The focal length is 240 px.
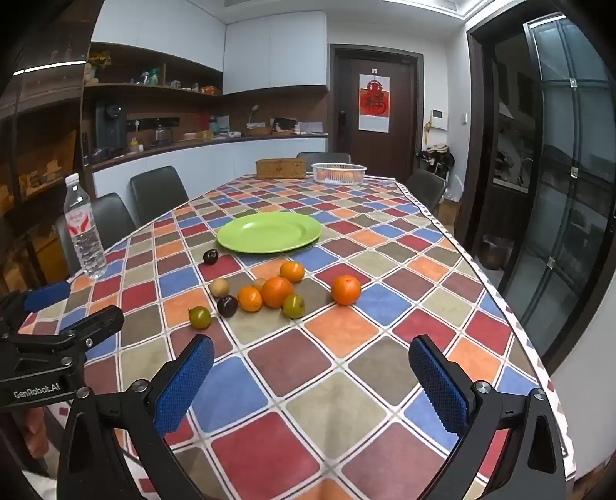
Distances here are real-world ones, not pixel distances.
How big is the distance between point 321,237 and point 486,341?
0.369 meters

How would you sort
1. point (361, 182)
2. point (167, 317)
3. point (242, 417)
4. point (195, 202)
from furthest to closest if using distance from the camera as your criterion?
point (361, 182)
point (195, 202)
point (167, 317)
point (242, 417)

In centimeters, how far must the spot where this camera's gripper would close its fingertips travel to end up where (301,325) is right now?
15.3

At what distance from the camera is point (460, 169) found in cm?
171.7

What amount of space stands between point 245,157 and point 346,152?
1.090 meters

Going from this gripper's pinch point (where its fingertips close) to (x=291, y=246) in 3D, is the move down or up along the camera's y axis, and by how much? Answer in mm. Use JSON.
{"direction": "up", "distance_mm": 70}

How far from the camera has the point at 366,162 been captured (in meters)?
2.402

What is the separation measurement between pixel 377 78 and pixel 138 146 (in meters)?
2.364

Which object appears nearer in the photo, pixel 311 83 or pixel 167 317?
pixel 167 317

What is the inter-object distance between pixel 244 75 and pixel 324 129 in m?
0.982

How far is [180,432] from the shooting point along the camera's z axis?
0.146m

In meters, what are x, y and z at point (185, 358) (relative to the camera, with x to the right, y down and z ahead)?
(-0.051, 0.038, 0.081)

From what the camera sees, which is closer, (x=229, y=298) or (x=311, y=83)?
(x=229, y=298)

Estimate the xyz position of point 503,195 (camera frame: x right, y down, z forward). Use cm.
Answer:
(174.4, -63.5, 157.6)

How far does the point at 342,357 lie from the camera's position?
9.26 inches

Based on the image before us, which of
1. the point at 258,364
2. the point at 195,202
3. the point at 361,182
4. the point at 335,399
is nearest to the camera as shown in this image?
the point at 335,399

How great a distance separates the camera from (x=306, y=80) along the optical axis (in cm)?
163.9

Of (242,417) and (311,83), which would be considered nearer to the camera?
(242,417)

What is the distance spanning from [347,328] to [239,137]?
7.604 feet

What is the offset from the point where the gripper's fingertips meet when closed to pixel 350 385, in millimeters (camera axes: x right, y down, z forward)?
(36, 78, 75)

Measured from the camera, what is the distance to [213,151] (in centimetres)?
169.1

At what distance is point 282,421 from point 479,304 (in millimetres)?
324

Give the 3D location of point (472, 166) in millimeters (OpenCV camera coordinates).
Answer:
(1336, -821, 1523)

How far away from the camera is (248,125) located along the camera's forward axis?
6.877 feet

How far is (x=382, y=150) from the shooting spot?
2.312m

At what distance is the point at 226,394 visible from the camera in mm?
190

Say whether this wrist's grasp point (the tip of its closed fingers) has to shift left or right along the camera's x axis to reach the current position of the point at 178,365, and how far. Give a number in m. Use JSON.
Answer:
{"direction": "left", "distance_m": 0.053}
